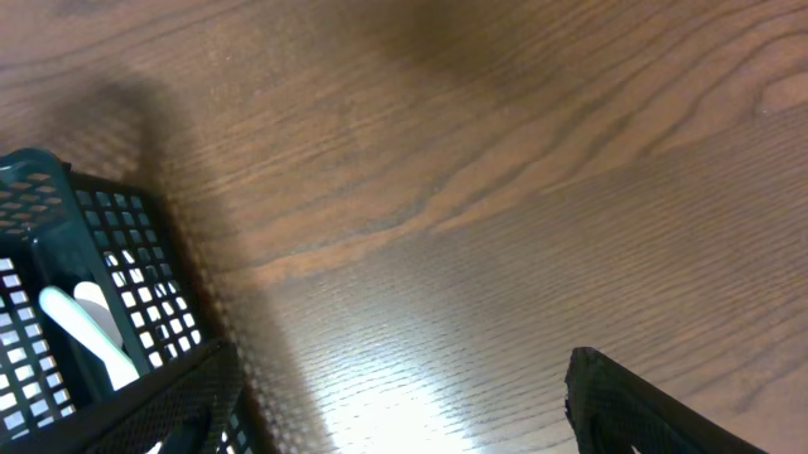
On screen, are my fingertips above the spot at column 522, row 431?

yes

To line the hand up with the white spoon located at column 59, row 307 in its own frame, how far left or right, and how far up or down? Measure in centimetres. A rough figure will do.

left by 23 cm; down by 10 cm

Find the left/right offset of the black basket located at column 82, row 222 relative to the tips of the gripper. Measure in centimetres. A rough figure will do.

left by 16 cm

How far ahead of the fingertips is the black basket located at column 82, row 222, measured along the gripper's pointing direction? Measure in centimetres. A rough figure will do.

11 cm

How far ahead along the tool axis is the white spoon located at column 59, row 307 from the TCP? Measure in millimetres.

156 mm

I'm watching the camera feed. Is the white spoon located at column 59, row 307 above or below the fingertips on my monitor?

above

